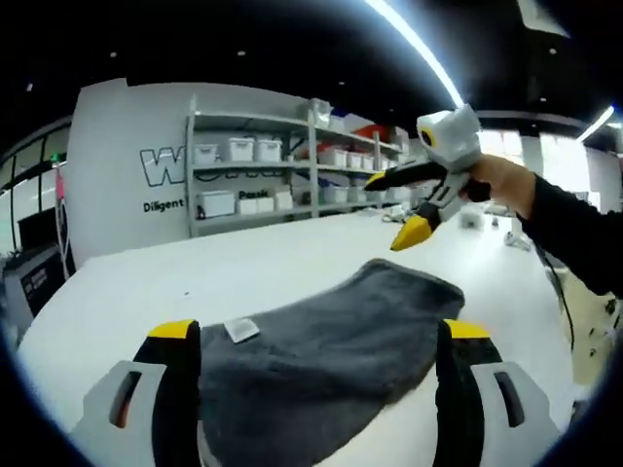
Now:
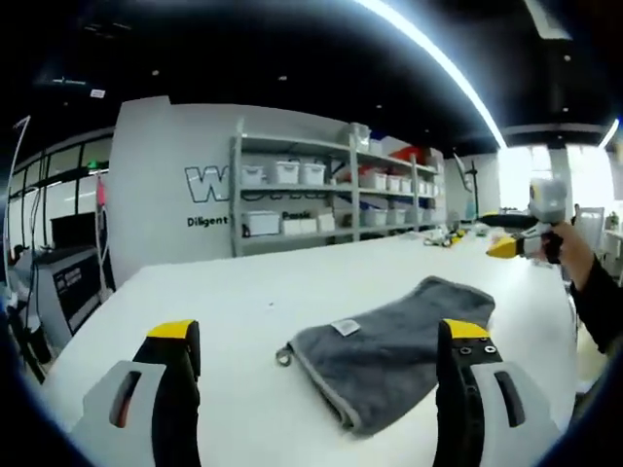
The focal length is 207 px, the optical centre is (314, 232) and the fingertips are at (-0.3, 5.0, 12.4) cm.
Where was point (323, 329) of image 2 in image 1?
[216, 329]
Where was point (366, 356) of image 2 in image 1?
[251, 377]
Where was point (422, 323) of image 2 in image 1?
[354, 326]
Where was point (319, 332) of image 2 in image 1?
[211, 333]
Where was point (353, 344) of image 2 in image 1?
[241, 357]
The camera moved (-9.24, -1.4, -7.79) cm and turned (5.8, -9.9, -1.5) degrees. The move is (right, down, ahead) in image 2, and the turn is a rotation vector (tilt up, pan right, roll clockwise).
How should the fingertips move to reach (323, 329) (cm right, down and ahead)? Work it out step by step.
In image 1: (216, 329)
Lens distortion: too large to triangulate
Estimated depth ~ 27.4 cm
Right of the camera ~ 1.3 cm
Down from the camera ~ 13.9 cm
Offset = (right, down, depth) - fingertips = (1.3, 13.9, 27.4) - (-0.3, 5.0, 12.4) = (1.6, 8.9, 15.0) cm
Would the fingertips close on that exact spot? no
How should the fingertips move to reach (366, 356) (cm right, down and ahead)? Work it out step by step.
In image 1: (251, 377)
Lens distortion: too large to triangulate
Estimated depth ~ 20.6 cm
Right of the camera ~ 6.1 cm
Down from the camera ~ 14.5 cm
Offset = (right, down, depth) - fingertips = (6.1, 14.5, 20.6) - (-0.3, 5.0, 12.4) = (6.4, 9.5, 8.2) cm
Would the fingertips close on that exact spot? no
